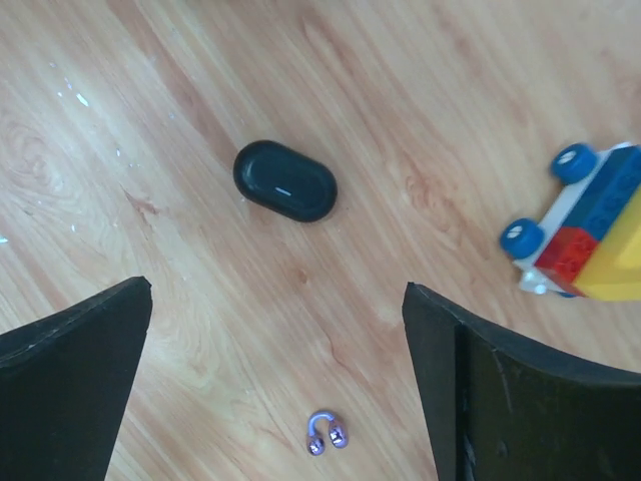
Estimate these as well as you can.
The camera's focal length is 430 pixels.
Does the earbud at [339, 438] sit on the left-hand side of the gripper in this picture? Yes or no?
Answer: no
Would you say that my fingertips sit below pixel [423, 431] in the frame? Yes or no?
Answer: no
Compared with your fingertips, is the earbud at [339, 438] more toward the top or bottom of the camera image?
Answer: bottom
